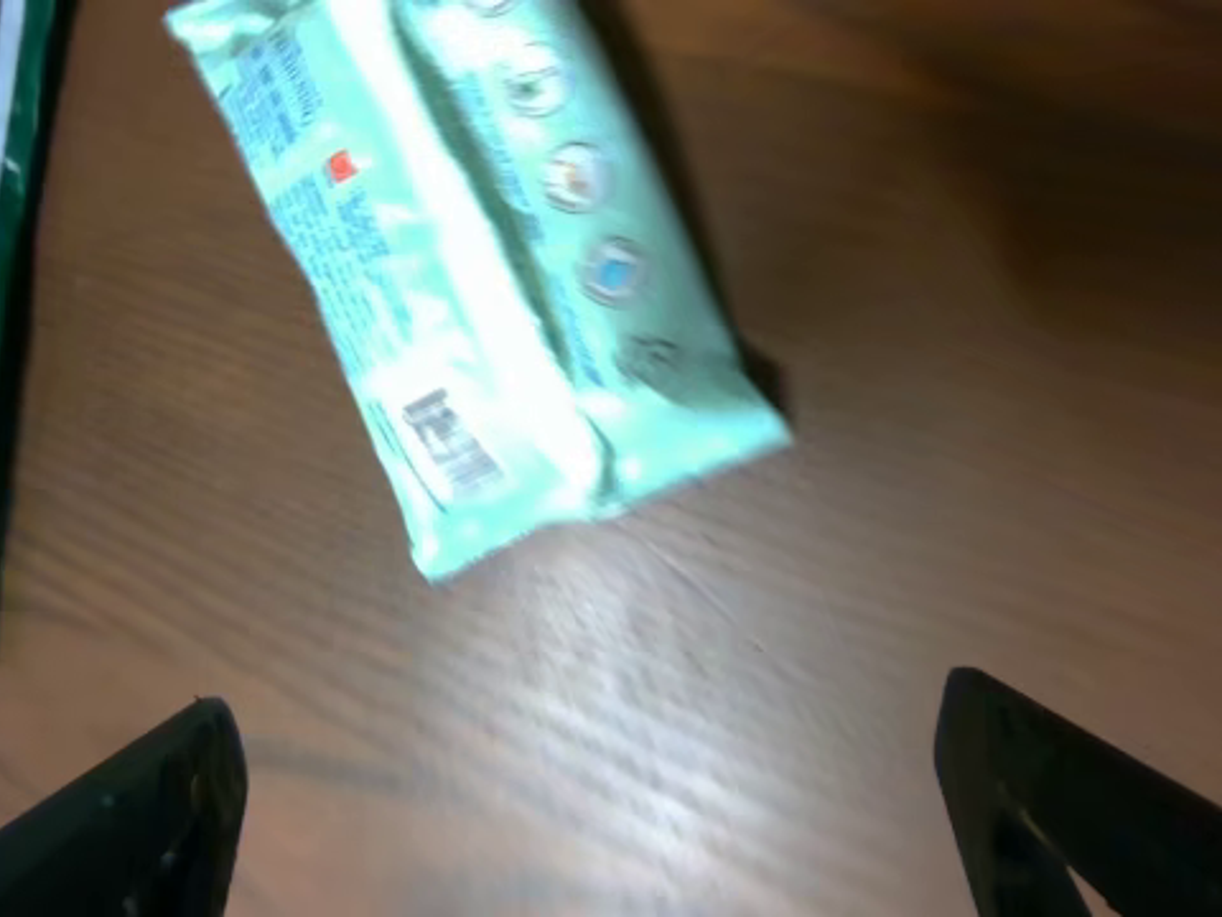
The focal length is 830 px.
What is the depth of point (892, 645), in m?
0.169
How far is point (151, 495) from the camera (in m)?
0.226
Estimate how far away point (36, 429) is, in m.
0.236
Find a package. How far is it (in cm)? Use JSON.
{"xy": [431, 123], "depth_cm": 15.3}
